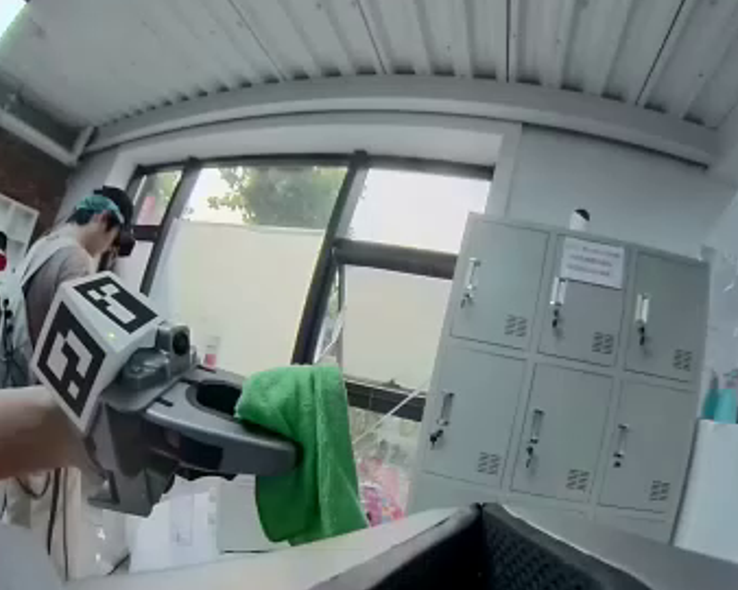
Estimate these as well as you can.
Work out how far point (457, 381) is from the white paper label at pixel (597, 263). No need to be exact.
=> 63cm
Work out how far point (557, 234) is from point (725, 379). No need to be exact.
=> 83cm
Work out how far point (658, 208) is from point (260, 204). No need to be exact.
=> 262cm
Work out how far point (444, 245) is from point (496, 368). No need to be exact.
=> 111cm
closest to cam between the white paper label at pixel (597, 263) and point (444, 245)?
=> the white paper label at pixel (597, 263)
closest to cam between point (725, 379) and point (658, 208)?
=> point (725, 379)
